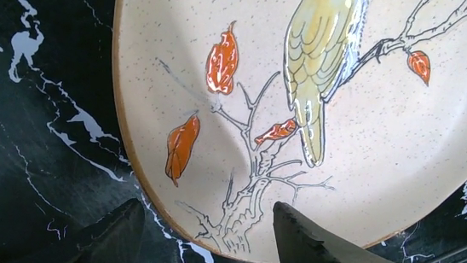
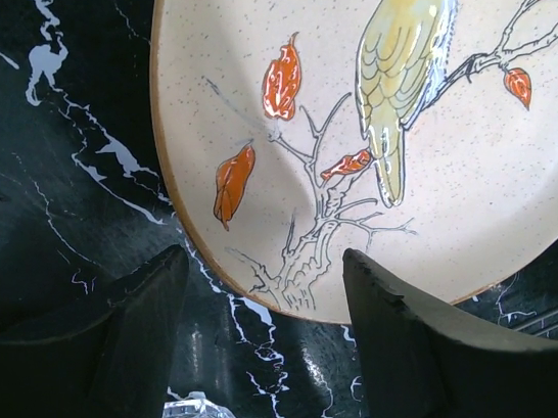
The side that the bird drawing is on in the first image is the right.
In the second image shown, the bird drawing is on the right.
